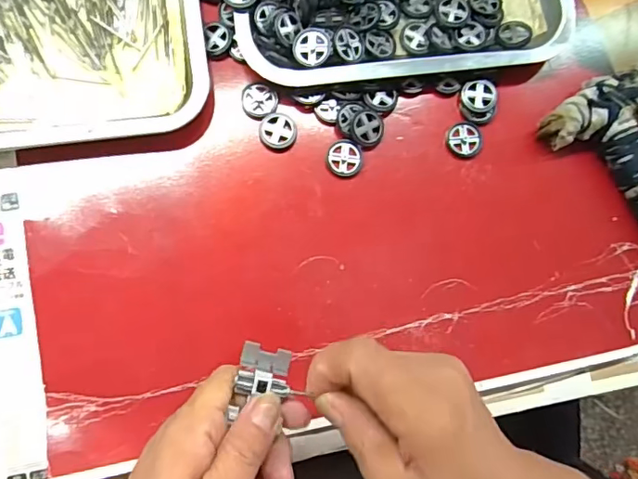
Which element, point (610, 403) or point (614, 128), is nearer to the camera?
point (614, 128)

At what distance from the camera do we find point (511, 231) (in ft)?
1.31

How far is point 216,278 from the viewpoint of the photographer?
372 millimetres

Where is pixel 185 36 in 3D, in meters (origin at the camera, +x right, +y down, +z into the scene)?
(-0.097, -0.148, 0.379)

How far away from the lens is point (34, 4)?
39.1cm

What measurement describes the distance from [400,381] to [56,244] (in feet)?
0.85

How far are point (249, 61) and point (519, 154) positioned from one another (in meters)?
0.22

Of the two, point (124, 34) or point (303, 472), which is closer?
point (303, 472)

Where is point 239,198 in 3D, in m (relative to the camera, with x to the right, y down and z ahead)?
(-0.058, -0.030, 0.382)

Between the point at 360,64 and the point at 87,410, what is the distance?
31.2cm

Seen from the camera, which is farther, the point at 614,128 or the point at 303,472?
the point at 614,128

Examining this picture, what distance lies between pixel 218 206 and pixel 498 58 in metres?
0.24

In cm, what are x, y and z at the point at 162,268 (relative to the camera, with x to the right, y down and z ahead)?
(-11.1, 2.1, 36.8)

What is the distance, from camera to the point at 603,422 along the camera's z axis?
105.5 centimetres

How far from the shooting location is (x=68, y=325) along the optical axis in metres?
0.36

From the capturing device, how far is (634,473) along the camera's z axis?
1.044ft

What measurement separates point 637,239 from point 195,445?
0.35 m

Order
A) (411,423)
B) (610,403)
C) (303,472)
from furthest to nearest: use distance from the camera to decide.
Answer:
1. (610,403)
2. (303,472)
3. (411,423)

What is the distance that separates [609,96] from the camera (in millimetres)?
379

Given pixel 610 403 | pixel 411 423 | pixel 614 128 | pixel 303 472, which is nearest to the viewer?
pixel 411 423

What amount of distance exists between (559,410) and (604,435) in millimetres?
659

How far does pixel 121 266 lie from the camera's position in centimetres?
36.5

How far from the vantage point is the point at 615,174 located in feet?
1.29
